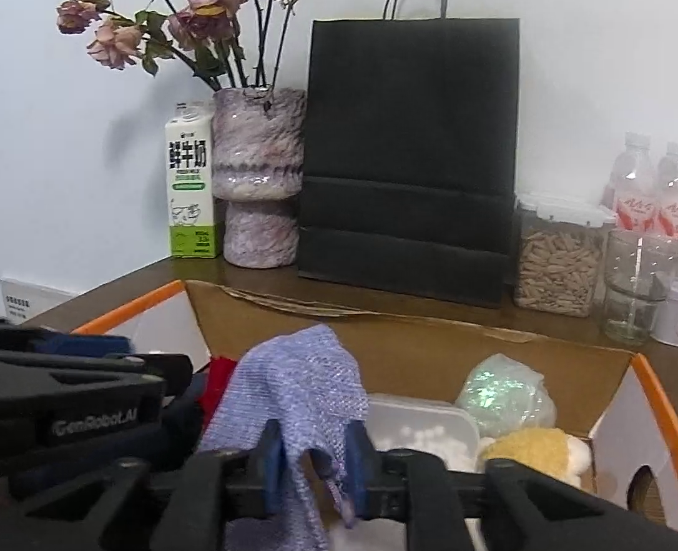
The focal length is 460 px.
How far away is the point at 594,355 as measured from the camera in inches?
9.89

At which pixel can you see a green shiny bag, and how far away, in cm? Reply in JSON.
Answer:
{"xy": [508, 395], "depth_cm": 22.6}

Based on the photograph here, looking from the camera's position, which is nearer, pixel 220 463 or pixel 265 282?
pixel 220 463

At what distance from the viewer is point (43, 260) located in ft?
3.130

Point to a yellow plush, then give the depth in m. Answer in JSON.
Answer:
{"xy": [533, 448], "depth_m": 0.184}

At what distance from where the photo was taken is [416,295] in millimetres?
531

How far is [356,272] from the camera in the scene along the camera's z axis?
553mm

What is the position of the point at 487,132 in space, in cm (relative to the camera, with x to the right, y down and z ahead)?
(15.7, -15.3, 45.9)

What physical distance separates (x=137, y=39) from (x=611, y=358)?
23.22 inches

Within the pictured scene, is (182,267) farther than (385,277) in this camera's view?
Yes

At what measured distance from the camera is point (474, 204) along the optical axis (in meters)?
0.485

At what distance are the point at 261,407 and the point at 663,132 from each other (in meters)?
0.595

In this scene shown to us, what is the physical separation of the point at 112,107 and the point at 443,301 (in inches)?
27.08

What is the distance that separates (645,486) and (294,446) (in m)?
0.171

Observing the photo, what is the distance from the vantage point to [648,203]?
46.2 centimetres

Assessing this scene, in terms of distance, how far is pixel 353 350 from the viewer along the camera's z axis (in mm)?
306

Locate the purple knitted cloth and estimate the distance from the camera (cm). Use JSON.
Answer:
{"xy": [302, 388], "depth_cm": 15.3}

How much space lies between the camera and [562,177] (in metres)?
0.541

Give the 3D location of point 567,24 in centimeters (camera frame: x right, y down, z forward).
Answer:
(29.2, -32.7, 47.9)

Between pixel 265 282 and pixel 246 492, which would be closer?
pixel 246 492
